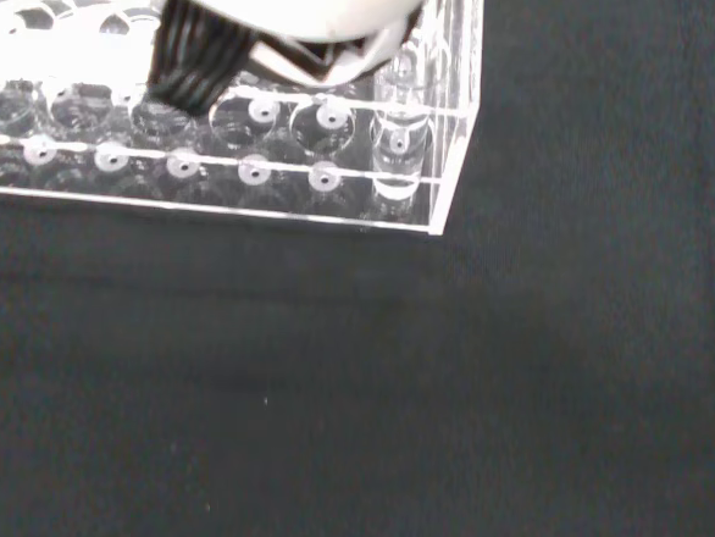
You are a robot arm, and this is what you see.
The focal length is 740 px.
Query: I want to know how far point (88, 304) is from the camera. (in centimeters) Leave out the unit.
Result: 23.9
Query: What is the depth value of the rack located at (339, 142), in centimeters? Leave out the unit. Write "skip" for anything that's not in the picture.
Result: 25.5
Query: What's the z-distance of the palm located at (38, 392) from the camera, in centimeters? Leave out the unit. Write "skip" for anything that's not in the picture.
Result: skip
